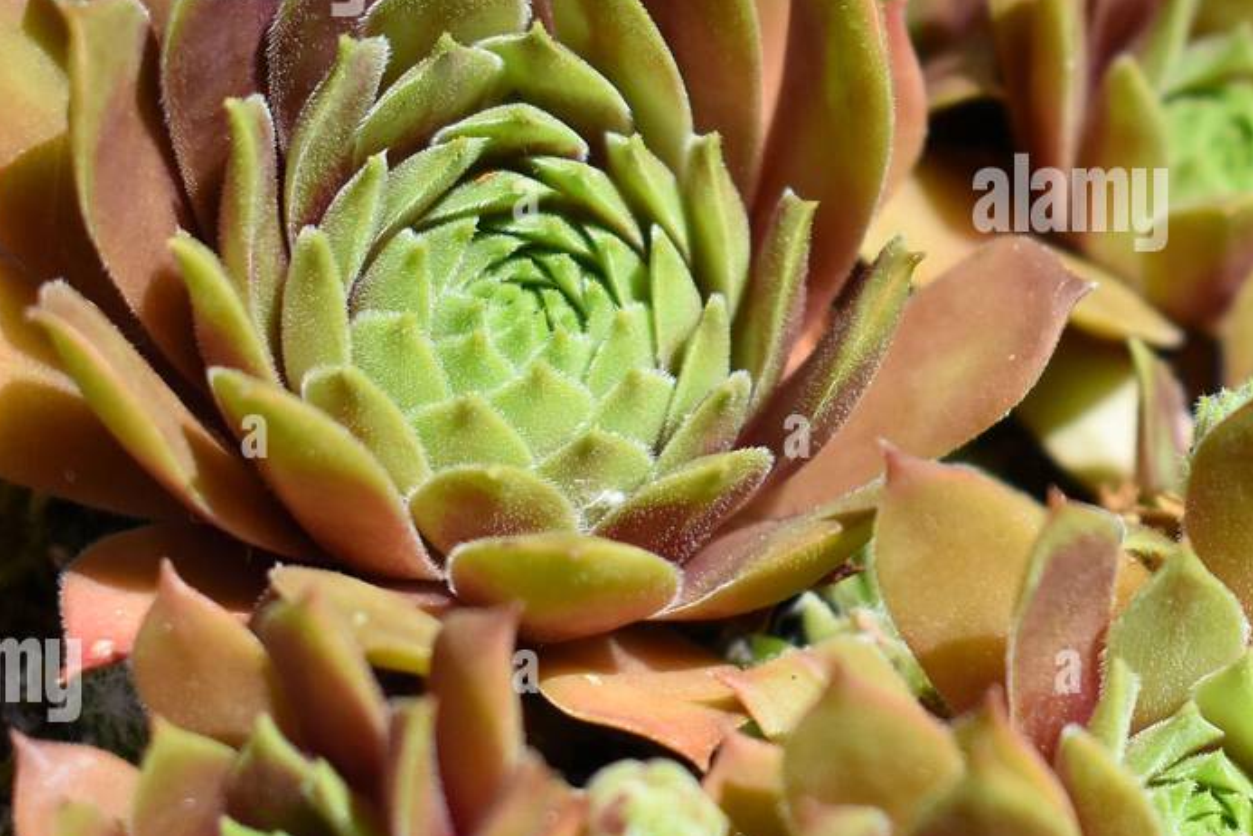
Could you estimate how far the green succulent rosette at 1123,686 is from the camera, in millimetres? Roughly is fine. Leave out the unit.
206
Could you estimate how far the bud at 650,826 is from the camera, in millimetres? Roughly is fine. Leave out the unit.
194
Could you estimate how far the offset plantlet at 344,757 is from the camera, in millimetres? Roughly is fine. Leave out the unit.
199
